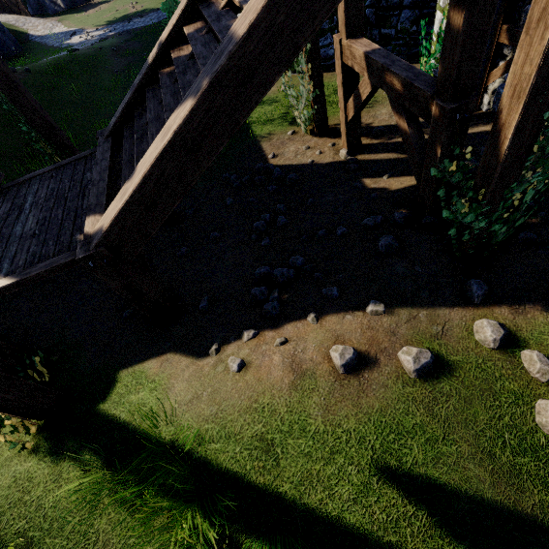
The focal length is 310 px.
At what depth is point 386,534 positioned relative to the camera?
2.67 m

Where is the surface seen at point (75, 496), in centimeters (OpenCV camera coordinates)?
(-193, 215, 306)

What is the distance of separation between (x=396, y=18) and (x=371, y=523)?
12.8 meters

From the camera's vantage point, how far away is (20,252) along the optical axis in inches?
179

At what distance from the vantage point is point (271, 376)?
11.8 ft

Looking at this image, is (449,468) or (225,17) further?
(225,17)

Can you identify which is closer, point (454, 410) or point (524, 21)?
point (454, 410)

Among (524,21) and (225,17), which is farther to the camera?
(524,21)

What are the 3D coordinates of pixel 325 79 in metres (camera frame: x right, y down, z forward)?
(1.77, -6.68, 10.50)

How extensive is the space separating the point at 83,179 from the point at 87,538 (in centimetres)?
504

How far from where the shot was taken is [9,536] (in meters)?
3.40

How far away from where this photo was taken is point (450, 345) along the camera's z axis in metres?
3.55

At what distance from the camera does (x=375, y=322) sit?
12.5ft

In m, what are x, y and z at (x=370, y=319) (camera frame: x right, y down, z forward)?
(1.20, 0.55, 3.86)

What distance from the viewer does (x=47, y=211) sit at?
5.03m

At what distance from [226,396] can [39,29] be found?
42.8 m

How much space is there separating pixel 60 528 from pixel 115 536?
674 millimetres

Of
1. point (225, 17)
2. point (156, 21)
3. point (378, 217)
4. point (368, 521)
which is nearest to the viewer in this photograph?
point (368, 521)

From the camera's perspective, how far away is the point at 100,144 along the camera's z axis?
5.65 m

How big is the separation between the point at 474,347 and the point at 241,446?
280 centimetres

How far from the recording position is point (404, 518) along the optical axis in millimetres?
2708

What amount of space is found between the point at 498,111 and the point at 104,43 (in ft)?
82.6

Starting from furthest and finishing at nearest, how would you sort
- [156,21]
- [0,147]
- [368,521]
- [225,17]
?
[156,21] > [0,147] > [225,17] > [368,521]
